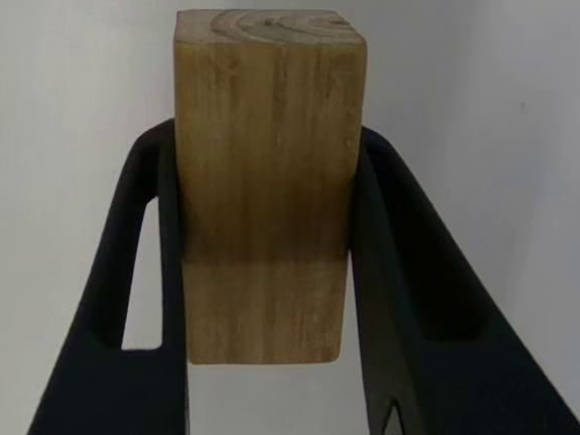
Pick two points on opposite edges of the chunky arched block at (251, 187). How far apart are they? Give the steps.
Real span ≈ 2.8 cm
Endpoints: (179, 187), (352, 187)
Apparent span = 352 − 179 = 173 px
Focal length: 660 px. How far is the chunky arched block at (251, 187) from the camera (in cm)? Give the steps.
Distance from the camera = focal length × real span / apparent span = 660 × 2.8 / 173 = 10.7 cm
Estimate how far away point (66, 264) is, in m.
0.199
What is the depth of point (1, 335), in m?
0.207
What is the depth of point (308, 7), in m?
0.174
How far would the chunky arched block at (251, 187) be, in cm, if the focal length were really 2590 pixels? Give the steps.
Distance from the camera = focal length × real span / apparent span = 2590 × 2.8 / 173 = 41.9 cm
